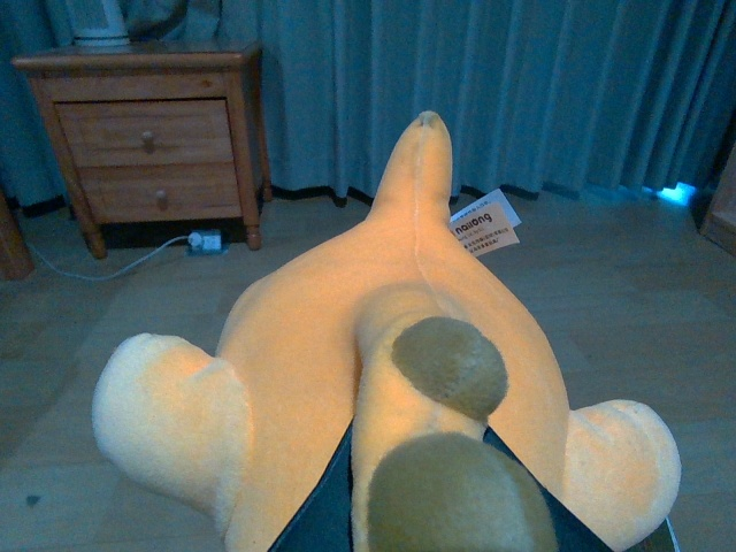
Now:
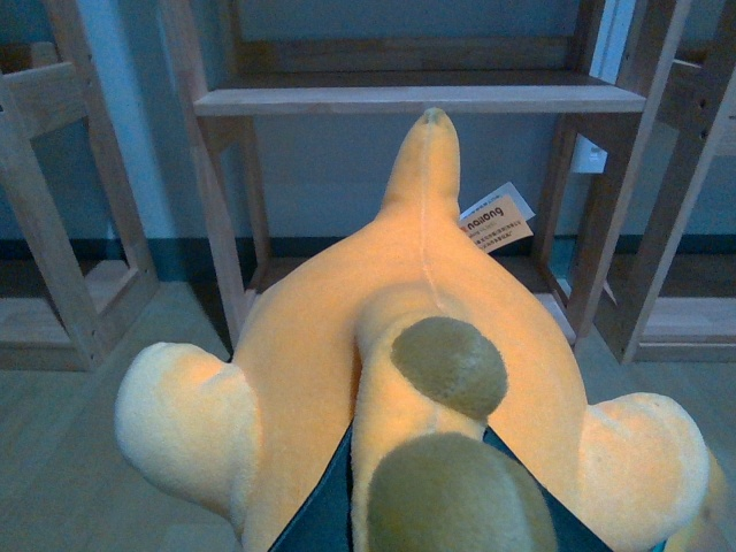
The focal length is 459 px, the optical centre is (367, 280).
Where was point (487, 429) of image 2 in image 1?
on the gripper
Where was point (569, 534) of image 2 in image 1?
on the gripper
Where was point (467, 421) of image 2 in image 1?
on the gripper
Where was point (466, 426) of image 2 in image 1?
on the gripper
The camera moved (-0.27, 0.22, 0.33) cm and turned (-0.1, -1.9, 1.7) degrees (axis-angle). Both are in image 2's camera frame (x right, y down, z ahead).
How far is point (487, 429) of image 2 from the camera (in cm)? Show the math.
In image 1: it moves with the camera, so can't triangulate
Estimated depth ≈ 8.0 cm
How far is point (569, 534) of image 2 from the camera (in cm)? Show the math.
In image 1: it moves with the camera, so can't triangulate
Estimated depth ≈ 6.2 cm
